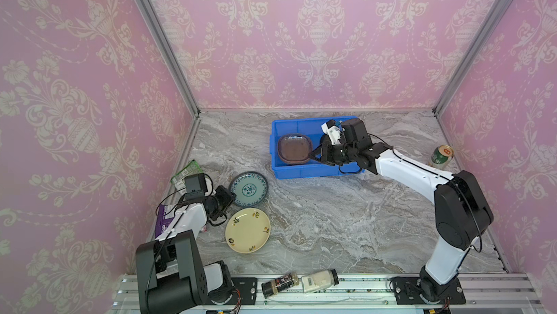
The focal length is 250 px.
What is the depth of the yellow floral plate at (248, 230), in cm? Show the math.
Edges: (225, 230), (270, 230)
Physical size: about 15.4 cm
Size in pixels = 270 - 225 = 45 px
Depth = focal length * physical size / size in pixels = 250 * 15.4 / 45 = 85.6 cm
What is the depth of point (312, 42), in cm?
99.8
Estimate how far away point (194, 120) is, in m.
1.268
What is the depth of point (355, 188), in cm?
97.6
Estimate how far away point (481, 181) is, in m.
0.981
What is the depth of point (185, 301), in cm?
42.2
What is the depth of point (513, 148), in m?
0.832
